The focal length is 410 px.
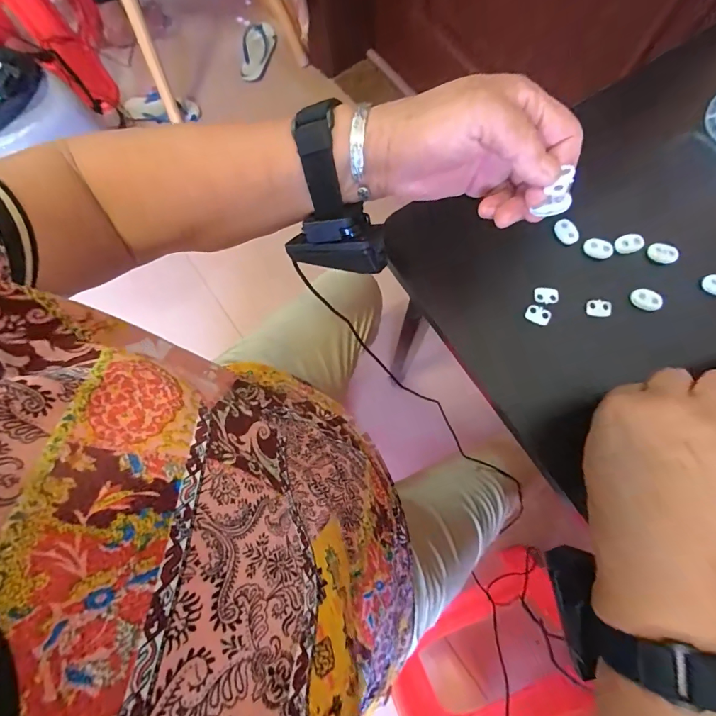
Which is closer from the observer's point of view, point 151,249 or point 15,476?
point 15,476

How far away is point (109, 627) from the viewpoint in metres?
0.158

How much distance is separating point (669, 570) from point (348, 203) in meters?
0.270

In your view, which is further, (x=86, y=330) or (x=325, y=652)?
(x=86, y=330)

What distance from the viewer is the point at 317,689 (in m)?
0.189

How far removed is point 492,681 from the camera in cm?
77.9

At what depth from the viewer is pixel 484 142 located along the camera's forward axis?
21.7 centimetres

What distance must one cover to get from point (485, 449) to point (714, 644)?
0.696 m

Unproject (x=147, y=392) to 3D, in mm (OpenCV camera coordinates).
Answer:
(-117, 19, 227)

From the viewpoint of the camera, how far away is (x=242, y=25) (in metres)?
1.414

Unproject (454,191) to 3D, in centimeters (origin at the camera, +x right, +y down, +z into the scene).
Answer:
(6.6, -11.4, 27.8)

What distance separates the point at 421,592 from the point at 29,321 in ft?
1.574

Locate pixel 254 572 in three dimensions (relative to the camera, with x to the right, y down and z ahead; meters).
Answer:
(-0.051, 0.106, 0.202)

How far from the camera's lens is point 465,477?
25.57 inches

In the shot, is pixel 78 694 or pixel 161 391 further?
pixel 161 391

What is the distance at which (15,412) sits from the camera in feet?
0.580

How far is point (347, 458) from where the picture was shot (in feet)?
1.190

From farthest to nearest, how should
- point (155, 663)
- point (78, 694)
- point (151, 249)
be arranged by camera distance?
point (151, 249) → point (155, 663) → point (78, 694)

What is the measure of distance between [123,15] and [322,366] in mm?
1486

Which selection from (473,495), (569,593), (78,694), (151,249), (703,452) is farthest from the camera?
(473,495)

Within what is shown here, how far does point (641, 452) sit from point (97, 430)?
284 millimetres

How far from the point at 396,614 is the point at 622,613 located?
21.3 centimetres

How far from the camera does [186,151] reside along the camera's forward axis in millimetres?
250
